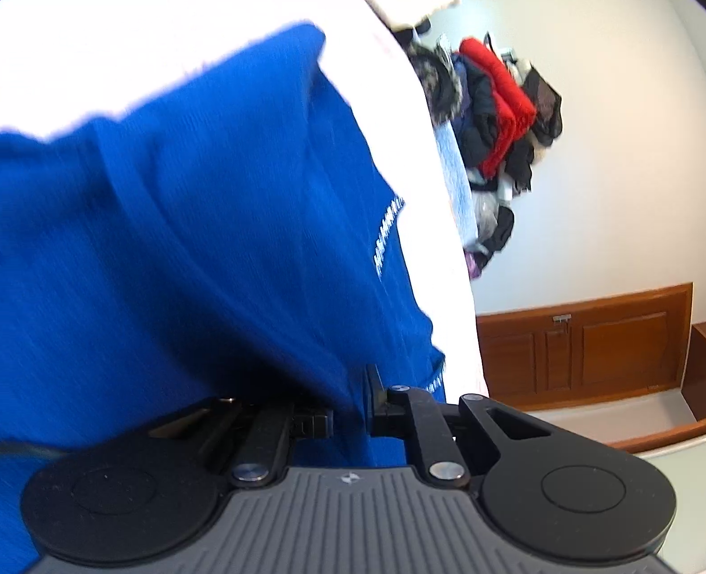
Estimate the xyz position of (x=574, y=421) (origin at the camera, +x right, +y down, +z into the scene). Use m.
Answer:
(1.633, 0.983, 1.933)

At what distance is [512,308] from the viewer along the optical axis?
2053 millimetres

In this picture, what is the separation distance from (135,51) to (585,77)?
2.324 metres

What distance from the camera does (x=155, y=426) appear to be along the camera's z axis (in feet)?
0.225

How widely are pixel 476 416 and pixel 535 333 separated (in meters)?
2.269

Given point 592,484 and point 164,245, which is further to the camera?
point 164,245

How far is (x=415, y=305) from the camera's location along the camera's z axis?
278mm

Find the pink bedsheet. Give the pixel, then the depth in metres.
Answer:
(425, 183), 0.384 metres

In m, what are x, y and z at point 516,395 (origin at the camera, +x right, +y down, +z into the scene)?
(1.202, 0.793, 2.171)

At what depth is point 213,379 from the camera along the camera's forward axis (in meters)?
0.098

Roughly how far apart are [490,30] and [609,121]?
0.929 meters

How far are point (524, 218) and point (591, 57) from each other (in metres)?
1.234

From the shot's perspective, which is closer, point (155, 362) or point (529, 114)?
point (155, 362)

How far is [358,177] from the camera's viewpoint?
21.8 centimetres

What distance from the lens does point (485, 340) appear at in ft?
7.041

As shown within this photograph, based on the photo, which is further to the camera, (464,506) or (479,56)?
(479,56)

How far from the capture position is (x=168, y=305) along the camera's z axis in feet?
0.281

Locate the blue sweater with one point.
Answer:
[210, 228]

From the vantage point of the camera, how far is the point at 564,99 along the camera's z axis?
149.2 centimetres
